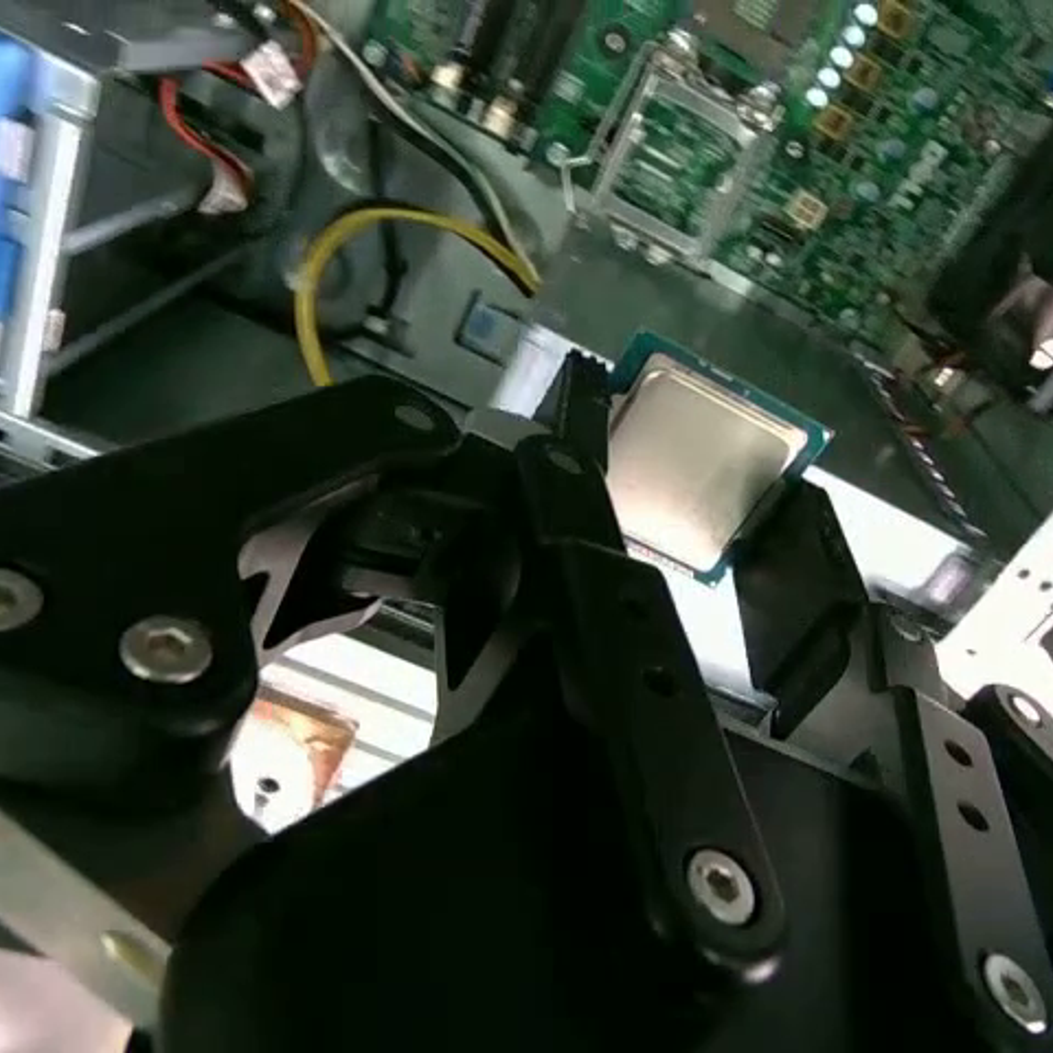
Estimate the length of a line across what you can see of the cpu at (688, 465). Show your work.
True size ≈ 3.5 cm
Edges: (645, 545), (737, 377)
Size in the image = √((737 − 645)² + (545 − 377)²) = 192 px
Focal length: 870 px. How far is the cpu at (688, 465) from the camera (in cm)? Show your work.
Distance = focal length × true size / size in the image = 870 × 3.5 / 192 = 15.9 cm
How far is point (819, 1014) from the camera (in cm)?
6.6
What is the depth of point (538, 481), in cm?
10.7
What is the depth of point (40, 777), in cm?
6.2
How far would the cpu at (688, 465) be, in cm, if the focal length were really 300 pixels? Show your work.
Distance = focal length × true size / size in the image = 300 × 3.5 / 192 = 5.5 cm
